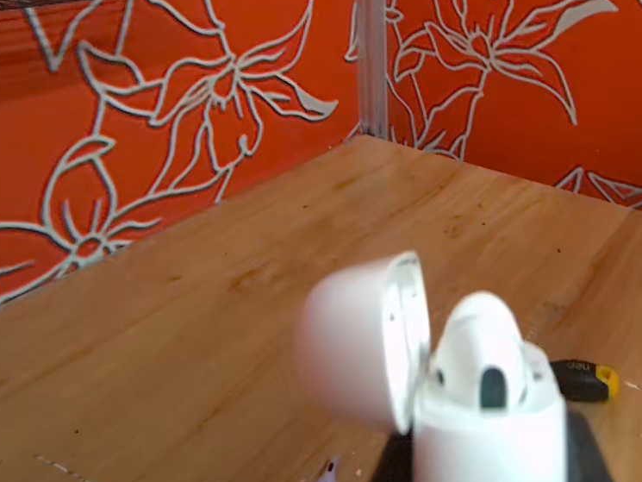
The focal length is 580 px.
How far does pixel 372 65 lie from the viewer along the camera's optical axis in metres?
0.960

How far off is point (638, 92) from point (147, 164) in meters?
0.620

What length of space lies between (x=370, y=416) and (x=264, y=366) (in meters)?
0.454

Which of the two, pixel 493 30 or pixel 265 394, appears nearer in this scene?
pixel 265 394

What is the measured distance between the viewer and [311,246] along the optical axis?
687mm

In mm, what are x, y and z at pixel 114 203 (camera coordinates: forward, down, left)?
(739, -47, 217)

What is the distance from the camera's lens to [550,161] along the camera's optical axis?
81.8 centimetres

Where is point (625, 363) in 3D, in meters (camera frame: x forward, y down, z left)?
(0.472, 0.101, -0.258)

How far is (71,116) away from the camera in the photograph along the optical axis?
0.675m

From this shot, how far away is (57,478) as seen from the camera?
18.80 inches

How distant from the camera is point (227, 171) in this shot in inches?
32.95

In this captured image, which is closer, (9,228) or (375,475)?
(375,475)

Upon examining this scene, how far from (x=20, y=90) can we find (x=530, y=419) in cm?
65.8

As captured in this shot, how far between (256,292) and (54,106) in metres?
0.269

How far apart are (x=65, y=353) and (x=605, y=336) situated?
46.2cm

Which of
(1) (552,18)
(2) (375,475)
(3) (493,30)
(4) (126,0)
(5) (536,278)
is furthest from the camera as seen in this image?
(3) (493,30)

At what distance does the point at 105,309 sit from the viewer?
0.634 metres

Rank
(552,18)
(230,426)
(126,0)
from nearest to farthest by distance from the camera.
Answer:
(230,426), (126,0), (552,18)

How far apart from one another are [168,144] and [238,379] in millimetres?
334

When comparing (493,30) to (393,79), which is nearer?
(493,30)

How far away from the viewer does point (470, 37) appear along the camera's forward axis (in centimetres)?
82.9

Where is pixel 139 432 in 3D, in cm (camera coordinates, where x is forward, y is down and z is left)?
(50.0, 12.1, 11.8)

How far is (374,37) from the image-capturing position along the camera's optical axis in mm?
937
